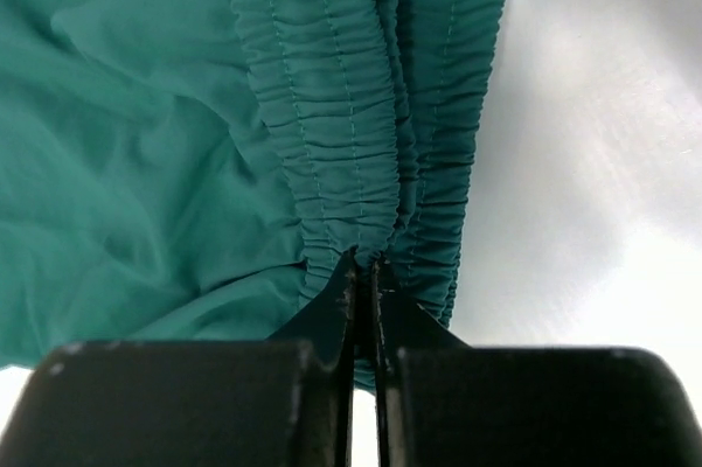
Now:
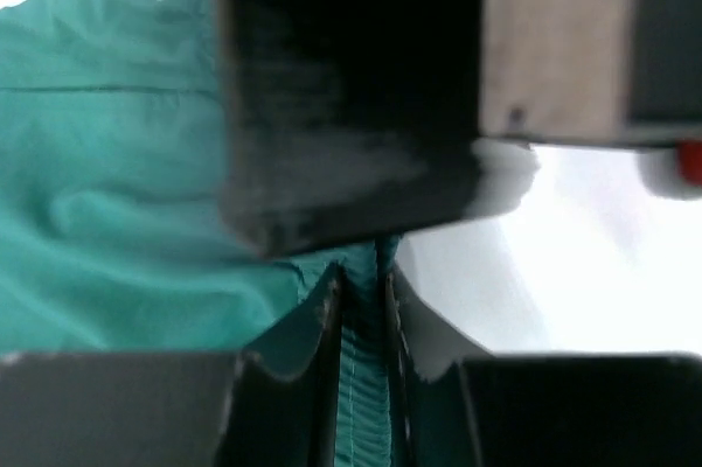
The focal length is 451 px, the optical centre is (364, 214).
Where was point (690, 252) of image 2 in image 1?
out of view
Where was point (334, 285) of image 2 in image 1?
on the gripper
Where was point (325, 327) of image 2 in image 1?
on the gripper
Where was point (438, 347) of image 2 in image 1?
on the gripper
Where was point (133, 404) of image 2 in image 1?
on the gripper
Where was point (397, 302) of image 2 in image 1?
on the gripper
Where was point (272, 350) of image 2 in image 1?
on the gripper
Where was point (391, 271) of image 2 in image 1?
on the gripper
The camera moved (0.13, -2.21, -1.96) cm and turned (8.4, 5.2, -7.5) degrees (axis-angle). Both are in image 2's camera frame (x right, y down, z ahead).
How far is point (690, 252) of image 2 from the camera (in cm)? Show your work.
Match in image 1: out of view, so can't triangulate
Estimated depth: about 14.2 cm
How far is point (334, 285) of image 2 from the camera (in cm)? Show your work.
Match in image 1: it moves with the camera, so can't triangulate
Estimated depth: about 11.4 cm
